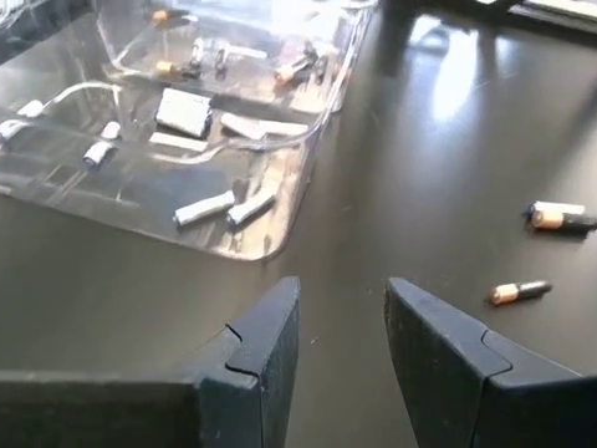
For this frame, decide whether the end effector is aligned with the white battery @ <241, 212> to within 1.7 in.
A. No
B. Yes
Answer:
A.
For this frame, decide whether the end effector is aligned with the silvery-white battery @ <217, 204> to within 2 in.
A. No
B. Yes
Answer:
A.
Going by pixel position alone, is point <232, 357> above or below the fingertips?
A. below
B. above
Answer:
A.
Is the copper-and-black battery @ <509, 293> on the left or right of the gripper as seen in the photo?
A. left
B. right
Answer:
B.
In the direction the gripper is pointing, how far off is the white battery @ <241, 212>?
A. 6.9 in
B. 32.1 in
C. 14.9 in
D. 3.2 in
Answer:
A.
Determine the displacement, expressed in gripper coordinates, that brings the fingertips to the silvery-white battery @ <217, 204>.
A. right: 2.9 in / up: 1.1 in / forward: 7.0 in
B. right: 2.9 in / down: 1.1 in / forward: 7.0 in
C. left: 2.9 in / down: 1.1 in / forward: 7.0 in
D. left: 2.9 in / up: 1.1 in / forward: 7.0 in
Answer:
C.
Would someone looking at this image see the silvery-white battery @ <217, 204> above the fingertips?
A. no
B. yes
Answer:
B.
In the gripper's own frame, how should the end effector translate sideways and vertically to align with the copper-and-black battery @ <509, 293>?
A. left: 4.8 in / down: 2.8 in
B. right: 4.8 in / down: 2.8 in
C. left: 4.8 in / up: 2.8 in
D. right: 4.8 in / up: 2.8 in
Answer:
B.
